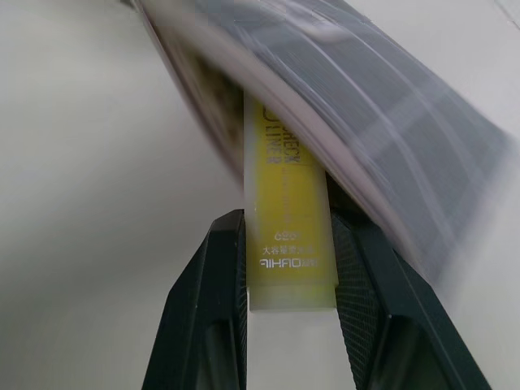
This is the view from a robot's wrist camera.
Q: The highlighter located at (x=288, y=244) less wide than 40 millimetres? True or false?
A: true
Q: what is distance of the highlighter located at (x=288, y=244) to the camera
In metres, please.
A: 0.083 metres
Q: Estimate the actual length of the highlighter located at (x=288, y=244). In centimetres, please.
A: 4.9 centimetres
